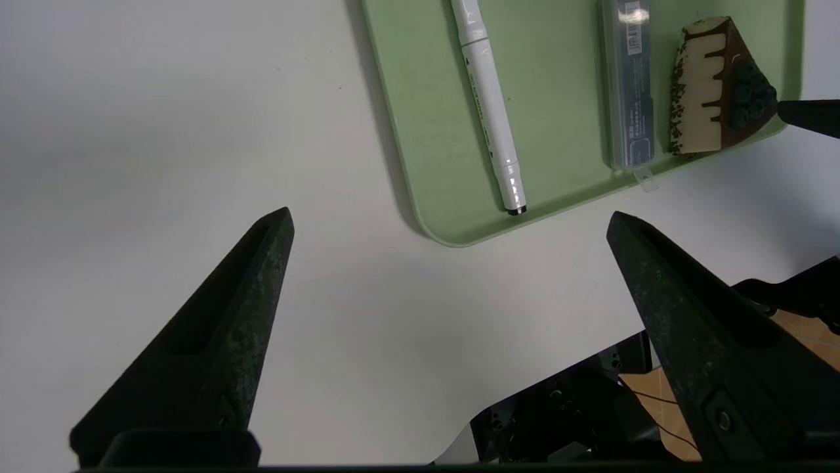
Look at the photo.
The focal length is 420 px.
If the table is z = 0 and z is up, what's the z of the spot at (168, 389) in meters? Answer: Approximately 0.196 metres.
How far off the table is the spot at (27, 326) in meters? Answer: Approximately 0.000 metres.
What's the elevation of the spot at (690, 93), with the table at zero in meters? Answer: Approximately 0.021 metres.
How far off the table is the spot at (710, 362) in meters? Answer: Approximately 0.216 metres.
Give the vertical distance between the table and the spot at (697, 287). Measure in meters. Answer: Approximately 0.206 metres.
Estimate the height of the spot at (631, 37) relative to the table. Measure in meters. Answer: Approximately 0.019 metres.
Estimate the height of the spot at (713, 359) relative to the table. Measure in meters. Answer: Approximately 0.217 metres.
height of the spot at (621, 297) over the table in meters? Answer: Approximately 0.000 metres.
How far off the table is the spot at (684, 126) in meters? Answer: Approximately 0.017 metres.
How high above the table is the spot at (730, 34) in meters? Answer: Approximately 0.045 metres.
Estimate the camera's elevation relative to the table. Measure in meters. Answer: Approximately 0.267 metres.
